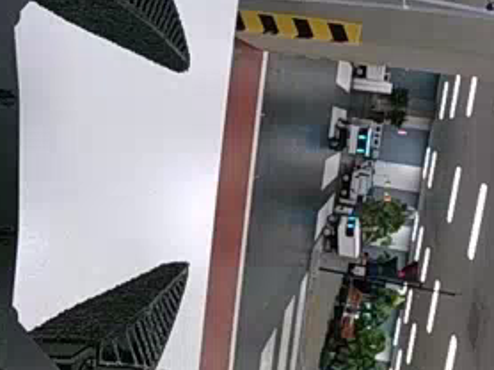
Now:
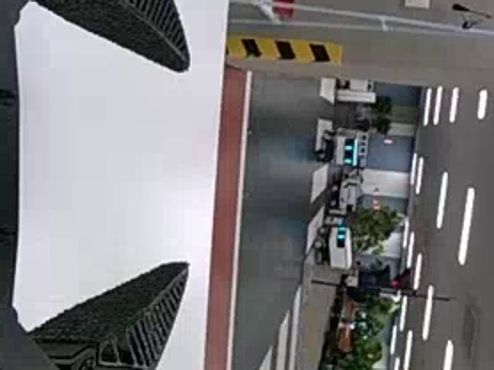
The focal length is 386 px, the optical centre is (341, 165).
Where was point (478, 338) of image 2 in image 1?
[483, 334]
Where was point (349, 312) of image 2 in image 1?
[354, 302]
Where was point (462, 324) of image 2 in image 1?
[468, 321]
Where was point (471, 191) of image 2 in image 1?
[484, 187]
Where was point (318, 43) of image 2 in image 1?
[337, 22]
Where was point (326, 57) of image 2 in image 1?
[344, 37]
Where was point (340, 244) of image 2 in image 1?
[349, 233]
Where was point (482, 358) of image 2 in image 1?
[486, 354]
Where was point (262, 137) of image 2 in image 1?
[275, 122]
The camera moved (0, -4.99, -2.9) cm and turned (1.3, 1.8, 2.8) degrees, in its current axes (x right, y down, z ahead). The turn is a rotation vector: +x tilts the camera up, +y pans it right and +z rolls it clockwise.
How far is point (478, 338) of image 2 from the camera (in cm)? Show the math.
In image 1: (483, 334)
Lens distortion: small
Corrected for the turn = (483, 334) rotated by (-1.3, -1.8, -2.8) degrees = (479, 336)
Parallax in y = 336 − 338 = -2 px, too small to triangulate
Depth ≈ 511.6 cm
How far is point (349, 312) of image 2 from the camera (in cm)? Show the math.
In image 1: (354, 302)
Lens distortion: small
Corrected for the turn = (354, 302) rotated by (-1.3, -1.8, -2.8) degrees = (349, 311)
Parallax in y = 311 − 312 = -1 px, too small to triangulate
Depth ≈ 1196.4 cm
